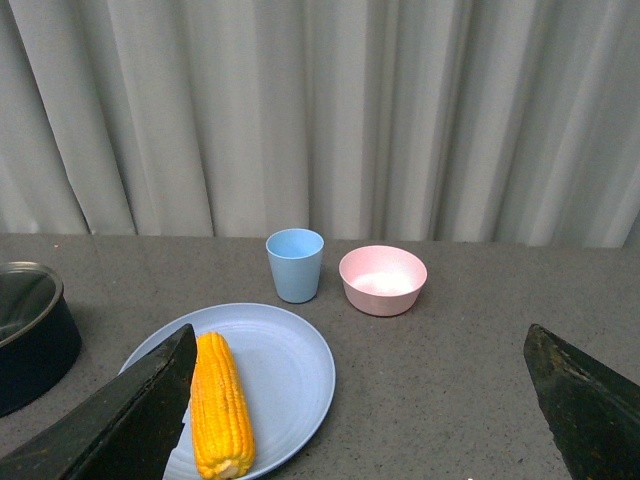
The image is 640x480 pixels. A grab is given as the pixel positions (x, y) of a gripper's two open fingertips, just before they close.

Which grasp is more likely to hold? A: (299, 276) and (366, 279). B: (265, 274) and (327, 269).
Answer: B

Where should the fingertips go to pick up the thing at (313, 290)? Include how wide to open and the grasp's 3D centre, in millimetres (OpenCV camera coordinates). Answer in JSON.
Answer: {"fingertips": [[263, 274], [328, 271]], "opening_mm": 85, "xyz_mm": [-32, 37, 527]}

